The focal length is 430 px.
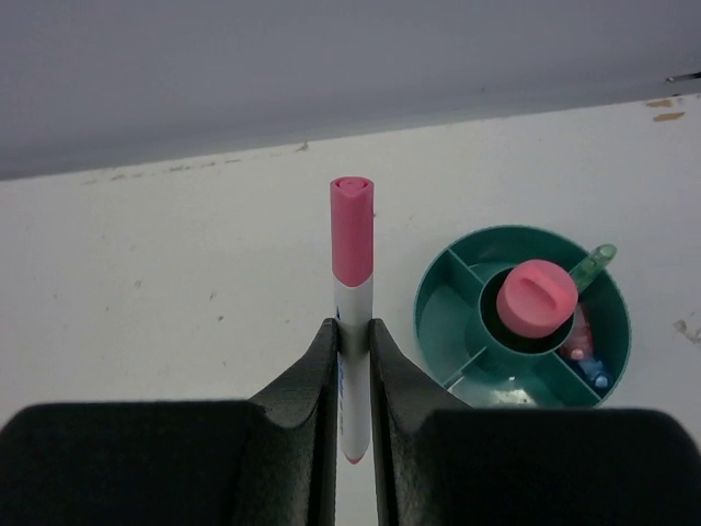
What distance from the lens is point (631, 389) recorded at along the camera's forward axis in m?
0.363

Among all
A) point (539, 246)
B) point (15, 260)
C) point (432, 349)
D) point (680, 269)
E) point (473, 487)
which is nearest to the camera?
point (473, 487)

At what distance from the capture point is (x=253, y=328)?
1.402ft

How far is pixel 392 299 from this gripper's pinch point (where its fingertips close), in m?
0.273

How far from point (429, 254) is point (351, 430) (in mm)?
291

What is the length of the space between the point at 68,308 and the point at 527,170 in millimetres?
516

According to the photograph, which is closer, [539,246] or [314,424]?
[314,424]

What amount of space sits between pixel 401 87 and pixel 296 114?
0.415 feet

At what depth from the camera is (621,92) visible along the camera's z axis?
48.6cm

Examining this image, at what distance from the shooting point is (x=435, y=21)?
1.332ft

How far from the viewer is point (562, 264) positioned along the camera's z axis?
1.098ft

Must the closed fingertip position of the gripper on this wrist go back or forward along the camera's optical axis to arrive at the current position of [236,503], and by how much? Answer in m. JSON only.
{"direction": "back", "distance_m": 0.112}

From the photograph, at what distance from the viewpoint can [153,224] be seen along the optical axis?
1.611 ft

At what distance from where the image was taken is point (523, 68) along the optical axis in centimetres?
46.3

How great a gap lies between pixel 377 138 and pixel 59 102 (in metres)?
0.354

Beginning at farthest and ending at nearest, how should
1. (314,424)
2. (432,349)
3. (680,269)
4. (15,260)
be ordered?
(15,260)
(680,269)
(432,349)
(314,424)

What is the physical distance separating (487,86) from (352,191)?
435 millimetres

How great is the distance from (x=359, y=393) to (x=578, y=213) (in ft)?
1.202

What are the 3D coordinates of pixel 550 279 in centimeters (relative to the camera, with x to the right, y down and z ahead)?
(10.9, 0.6, 24.5)

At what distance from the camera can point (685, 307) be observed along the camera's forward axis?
0.383 meters

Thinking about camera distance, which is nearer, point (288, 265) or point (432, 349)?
point (432, 349)

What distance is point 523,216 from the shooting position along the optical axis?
43.7 centimetres

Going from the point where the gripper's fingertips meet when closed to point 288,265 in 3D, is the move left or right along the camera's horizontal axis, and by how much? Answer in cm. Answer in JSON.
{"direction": "left", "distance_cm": 7.2}

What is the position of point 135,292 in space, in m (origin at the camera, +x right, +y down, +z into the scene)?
(-0.241, 0.024, 0.460)

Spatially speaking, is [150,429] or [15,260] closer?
[150,429]

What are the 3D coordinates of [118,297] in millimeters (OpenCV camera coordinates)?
(-259, 30, 460)

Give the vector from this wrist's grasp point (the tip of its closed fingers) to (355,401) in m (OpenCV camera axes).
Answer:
(0.000, 0.030, 0.008)
